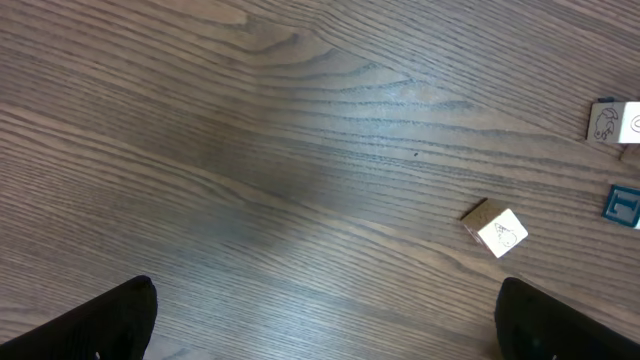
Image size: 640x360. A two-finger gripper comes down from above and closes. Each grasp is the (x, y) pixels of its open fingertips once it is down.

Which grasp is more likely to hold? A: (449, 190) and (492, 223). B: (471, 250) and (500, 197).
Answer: B

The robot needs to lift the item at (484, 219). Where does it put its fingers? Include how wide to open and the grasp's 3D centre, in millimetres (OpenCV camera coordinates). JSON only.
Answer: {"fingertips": [[461, 244], [511, 204]], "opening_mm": 53, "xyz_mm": [139, 37, 272]}

